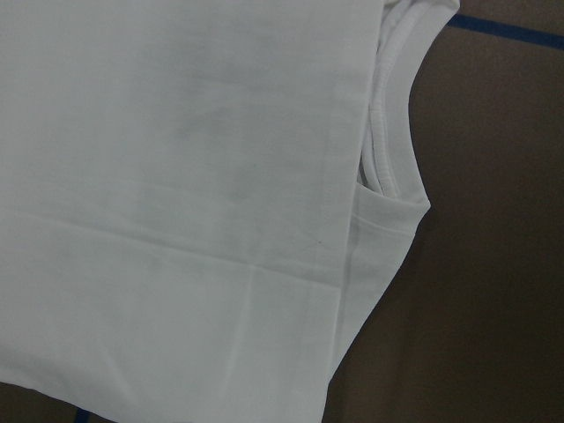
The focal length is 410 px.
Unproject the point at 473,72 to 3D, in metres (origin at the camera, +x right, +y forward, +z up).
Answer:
(0.135, 0.289, 0.098)

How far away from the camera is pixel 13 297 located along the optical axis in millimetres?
294

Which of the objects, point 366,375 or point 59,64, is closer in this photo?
point 366,375

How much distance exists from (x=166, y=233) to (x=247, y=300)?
7.4 cm

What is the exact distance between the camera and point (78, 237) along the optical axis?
29.7 cm

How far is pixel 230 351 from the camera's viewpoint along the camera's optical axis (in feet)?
0.91

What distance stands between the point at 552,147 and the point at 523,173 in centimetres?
2.7

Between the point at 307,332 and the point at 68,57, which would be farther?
the point at 68,57

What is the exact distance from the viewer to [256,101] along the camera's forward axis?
0.975 feet

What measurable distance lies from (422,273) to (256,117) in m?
0.16

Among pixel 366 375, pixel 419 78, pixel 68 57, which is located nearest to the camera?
pixel 366 375

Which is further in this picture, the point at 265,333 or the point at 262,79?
the point at 262,79

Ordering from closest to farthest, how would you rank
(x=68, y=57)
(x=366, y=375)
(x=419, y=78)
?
(x=366, y=375)
(x=419, y=78)
(x=68, y=57)

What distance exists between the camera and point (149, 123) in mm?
304

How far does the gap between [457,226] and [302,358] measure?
0.452 feet

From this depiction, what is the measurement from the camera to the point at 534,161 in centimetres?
27.9

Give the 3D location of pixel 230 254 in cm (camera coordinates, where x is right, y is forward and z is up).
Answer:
(-3.7, 28.6, -3.1)

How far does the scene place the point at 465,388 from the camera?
0.27m

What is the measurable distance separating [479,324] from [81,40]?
1.172 feet

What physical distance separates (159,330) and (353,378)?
0.448 feet

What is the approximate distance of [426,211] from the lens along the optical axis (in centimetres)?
27.7

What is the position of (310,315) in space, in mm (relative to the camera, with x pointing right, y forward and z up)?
(19, 277, -71)

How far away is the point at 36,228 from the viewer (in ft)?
0.99
